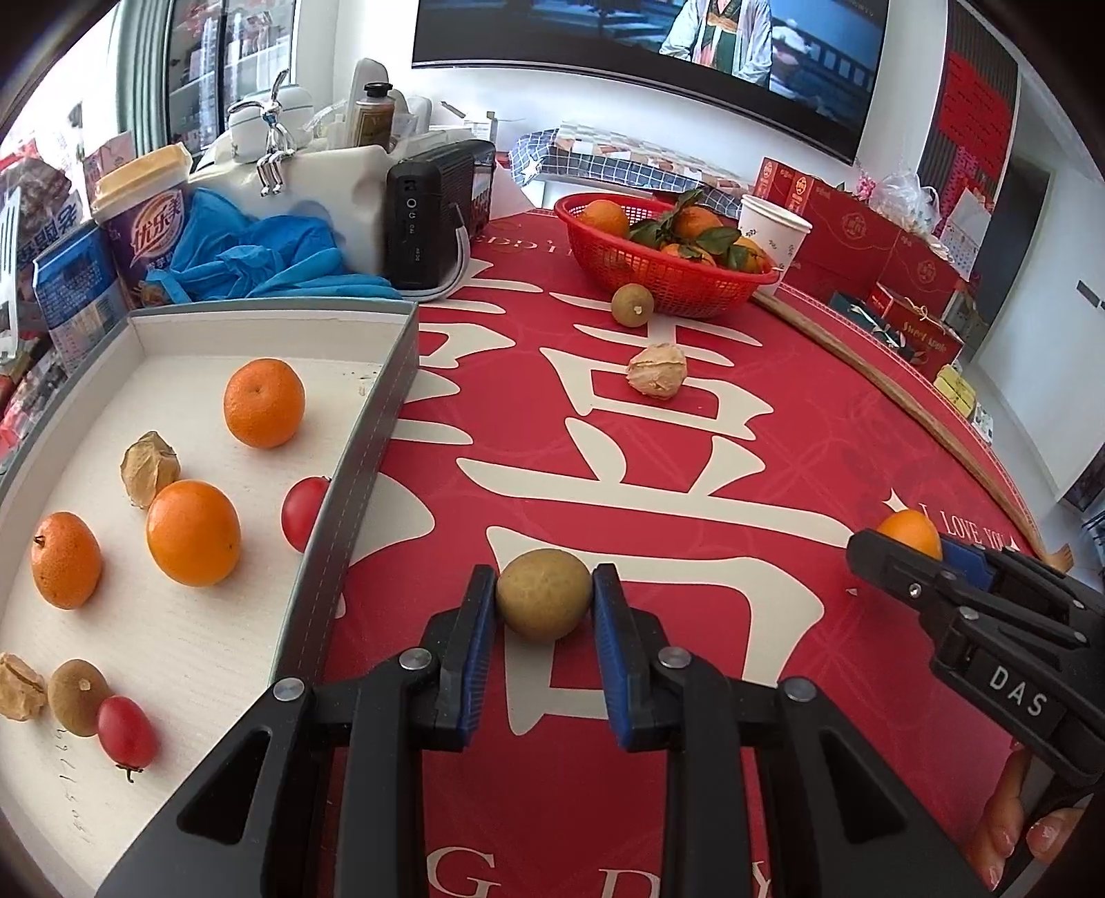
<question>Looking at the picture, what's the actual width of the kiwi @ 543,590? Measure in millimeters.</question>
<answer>24</answer>
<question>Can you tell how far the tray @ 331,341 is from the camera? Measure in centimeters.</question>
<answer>18.1</answer>
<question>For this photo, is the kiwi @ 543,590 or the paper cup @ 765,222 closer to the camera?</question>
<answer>kiwi</answer>
